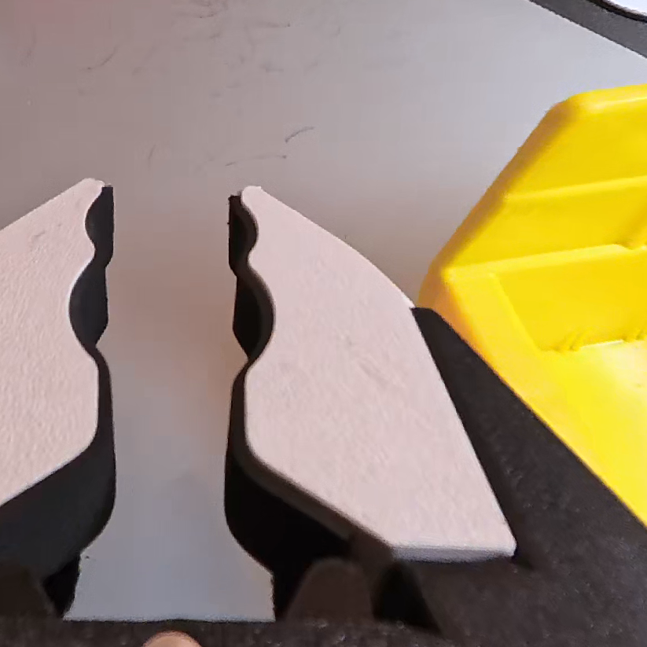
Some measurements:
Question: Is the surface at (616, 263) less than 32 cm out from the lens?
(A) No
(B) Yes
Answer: (B)

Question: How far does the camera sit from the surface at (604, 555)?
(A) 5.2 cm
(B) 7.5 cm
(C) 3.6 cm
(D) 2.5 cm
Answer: (B)

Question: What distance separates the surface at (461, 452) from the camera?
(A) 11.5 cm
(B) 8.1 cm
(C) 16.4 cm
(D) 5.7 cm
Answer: (B)

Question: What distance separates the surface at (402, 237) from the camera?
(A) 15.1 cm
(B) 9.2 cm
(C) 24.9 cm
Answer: (C)

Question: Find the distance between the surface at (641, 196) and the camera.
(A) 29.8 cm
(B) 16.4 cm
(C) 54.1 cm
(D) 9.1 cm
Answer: (B)

